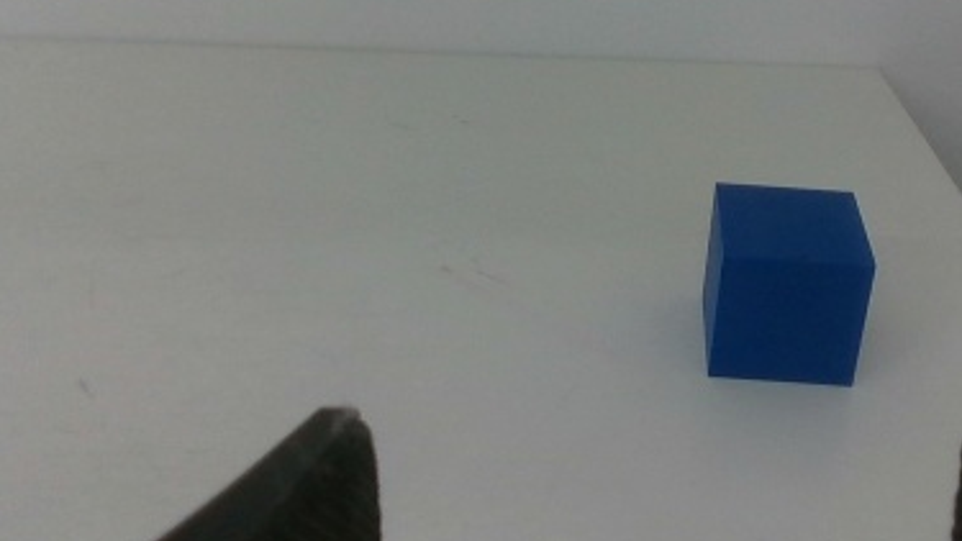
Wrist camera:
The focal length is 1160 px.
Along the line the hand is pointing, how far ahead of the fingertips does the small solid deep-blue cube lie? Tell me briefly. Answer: 237 mm forward.
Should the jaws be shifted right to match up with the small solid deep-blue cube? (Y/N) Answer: Y
